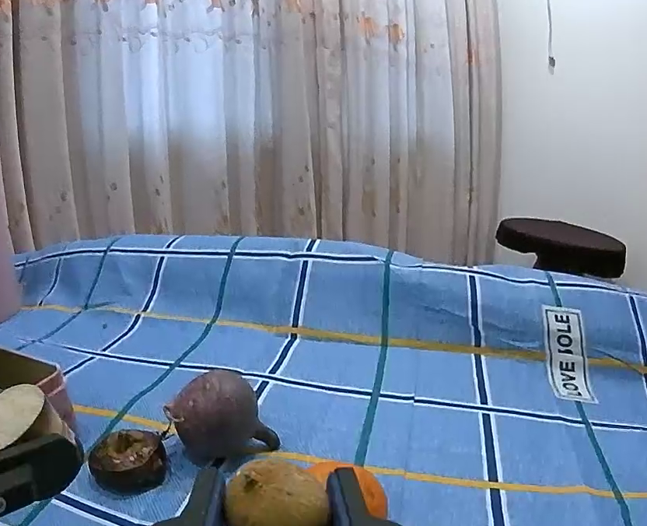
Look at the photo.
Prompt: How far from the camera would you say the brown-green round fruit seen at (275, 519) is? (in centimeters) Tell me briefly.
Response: 9.3 cm, roughly.

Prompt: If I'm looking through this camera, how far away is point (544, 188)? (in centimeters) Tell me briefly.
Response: Looks like 234.0 cm.

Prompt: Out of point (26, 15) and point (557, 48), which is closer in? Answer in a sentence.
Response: That's point (26, 15).

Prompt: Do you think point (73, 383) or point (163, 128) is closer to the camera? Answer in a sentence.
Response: The nearer one is point (73, 383).

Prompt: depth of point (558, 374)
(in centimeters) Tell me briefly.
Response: Roughly 34.4 cm from the viewpoint.

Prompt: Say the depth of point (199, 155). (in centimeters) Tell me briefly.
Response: Approximately 131.2 cm.

